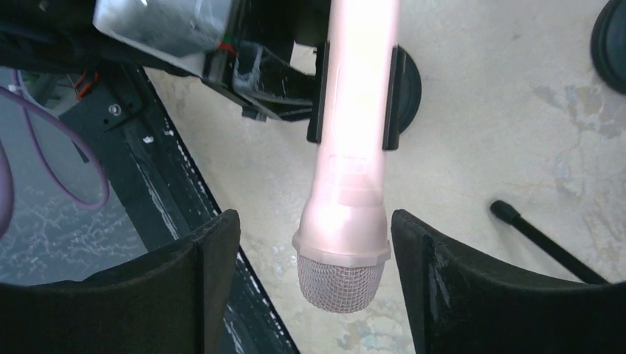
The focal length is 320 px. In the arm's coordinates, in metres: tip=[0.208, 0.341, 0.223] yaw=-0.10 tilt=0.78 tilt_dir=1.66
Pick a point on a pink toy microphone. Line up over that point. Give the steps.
Pink toy microphone: at (339, 237)
Spot straight below the gripper: (315, 214)
Offset right in the image ≈ 0.014 m
Offset up in the image ≈ -0.006 m
Image right, in the arm's axes = (cos(yaw), sin(yaw)) = (cos(-0.10), sin(-0.10)) = (0.995, -0.100)
Image up, in the arm's axes = (-sin(yaw), cos(yaw)) = (0.100, 0.995)
Move = offset right × image right + offset up × image up = 0.014 × (0.995, -0.100) + (-0.006) × (0.100, 0.995) = (0.013, -0.007) m
Goal = tip + move = (0.208, 0.341) + (0.013, -0.007) = (0.221, 0.334) m
Length of the move = √(0.013² + (-0.007)²) = 0.015 m
Lined up already (within 0.02 m)? 0.015 < 0.02, so yes
